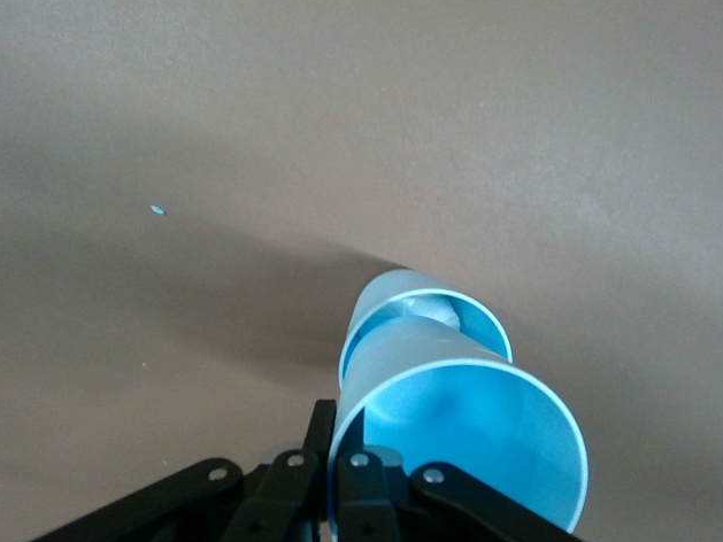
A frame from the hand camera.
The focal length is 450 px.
The blue cup near (461, 436) has a depth from the camera of 0.193 m.
Comparing how far the spot at (552, 292) and the spot at (261, 496) are from the camera, the farther is the spot at (552, 292).
The spot at (321, 91) has a depth from the camera of 0.239 m.
The spot at (690, 438) sits 0.298 m from the camera.
The depth of the spot at (606, 103) is 0.246 m.
The scene depth at the spot at (608, 295) is 0.272 m.
